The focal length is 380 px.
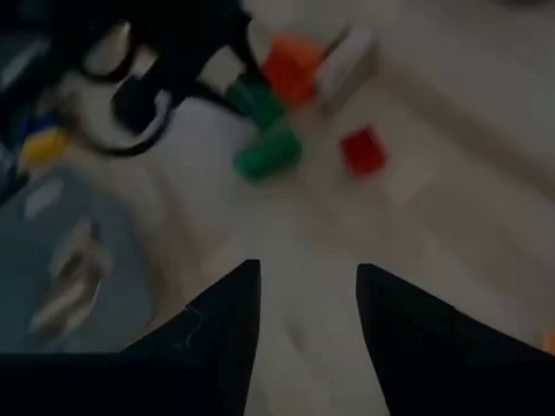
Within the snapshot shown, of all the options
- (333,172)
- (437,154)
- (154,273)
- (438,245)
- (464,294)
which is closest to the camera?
(464,294)

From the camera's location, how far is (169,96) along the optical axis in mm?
331

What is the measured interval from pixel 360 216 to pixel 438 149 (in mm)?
87

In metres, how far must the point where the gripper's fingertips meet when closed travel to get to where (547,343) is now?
0.196

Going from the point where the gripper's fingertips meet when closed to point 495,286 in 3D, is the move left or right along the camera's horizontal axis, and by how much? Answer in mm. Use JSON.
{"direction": "right", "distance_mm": 142}

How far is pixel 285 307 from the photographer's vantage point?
317 mm

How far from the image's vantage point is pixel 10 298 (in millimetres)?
390

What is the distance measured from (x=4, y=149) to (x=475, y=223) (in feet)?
2.233

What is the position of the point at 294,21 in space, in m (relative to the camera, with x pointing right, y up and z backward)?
(0.020, 0.226, -0.455)

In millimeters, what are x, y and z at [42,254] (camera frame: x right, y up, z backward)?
(-289, -58, -457)

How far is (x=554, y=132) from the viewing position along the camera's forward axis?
284mm

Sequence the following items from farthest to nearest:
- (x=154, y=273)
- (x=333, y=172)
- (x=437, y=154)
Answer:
(x=154, y=273), (x=333, y=172), (x=437, y=154)

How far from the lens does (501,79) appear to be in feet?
1.045

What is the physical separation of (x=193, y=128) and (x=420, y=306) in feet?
1.368

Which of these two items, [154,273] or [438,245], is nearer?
[438,245]

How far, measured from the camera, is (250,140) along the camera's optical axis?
1.341 ft

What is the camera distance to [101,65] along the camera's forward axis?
610mm

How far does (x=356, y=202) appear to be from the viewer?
12.94 inches

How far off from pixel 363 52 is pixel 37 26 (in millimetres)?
532

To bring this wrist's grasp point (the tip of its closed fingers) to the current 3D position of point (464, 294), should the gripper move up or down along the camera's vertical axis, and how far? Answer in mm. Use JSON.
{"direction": "down", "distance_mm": 42}

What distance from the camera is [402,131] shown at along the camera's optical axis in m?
0.337

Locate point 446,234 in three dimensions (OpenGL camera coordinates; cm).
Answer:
(13.0, -2.0, -28.7)

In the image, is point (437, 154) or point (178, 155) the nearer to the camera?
point (437, 154)

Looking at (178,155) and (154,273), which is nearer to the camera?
(154,273)

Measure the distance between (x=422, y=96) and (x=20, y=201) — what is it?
17.26 inches

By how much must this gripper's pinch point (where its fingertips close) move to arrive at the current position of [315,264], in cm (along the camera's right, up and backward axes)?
(2.2, -2.9, -21.3)

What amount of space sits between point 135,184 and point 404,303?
0.434 meters
